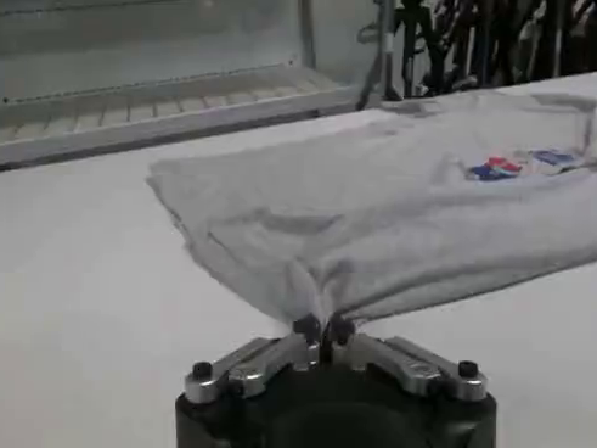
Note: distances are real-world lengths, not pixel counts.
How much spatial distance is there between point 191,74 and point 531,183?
1071mm

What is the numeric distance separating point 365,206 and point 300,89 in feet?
2.554

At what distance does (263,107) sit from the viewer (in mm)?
923

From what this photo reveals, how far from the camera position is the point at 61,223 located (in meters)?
0.367

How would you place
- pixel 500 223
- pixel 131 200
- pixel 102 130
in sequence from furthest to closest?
1. pixel 102 130
2. pixel 131 200
3. pixel 500 223

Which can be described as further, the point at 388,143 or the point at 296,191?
the point at 388,143

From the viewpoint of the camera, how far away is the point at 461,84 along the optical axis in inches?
49.76

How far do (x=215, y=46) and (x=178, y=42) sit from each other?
0.352 feet

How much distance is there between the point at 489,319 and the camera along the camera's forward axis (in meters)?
0.229

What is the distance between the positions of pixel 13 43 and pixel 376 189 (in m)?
1.115

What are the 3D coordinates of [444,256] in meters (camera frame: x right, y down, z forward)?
(0.096, 0.021, 0.265)

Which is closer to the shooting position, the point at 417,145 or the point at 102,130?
the point at 417,145

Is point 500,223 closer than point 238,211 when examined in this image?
Yes

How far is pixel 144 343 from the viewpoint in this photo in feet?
0.765

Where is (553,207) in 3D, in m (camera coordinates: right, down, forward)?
(0.202, -0.013, 0.316)

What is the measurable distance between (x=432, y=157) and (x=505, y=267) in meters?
0.183

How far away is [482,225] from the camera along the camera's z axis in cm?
30.2

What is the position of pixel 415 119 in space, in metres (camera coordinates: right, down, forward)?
(0.151, -0.135, 0.521)

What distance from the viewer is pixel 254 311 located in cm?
25.0

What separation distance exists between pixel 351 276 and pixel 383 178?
0.513 ft

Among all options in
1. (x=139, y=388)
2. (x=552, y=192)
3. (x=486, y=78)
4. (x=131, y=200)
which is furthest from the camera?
(x=486, y=78)

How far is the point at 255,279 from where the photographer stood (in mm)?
274

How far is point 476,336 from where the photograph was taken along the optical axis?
0.716ft
